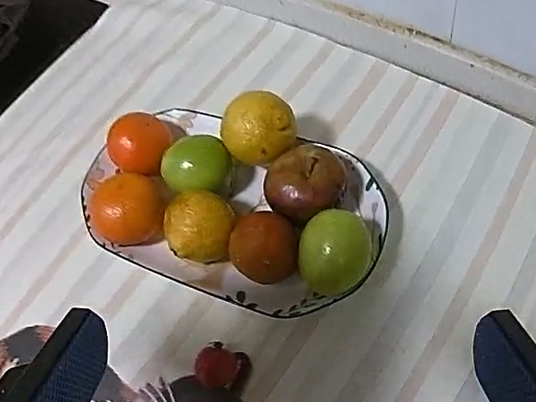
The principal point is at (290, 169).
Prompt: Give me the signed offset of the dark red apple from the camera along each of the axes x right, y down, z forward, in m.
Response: (0.013, 0.004, 0.382)

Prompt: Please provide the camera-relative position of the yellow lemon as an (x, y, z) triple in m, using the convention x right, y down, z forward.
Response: (-0.023, -0.039, 0.396)

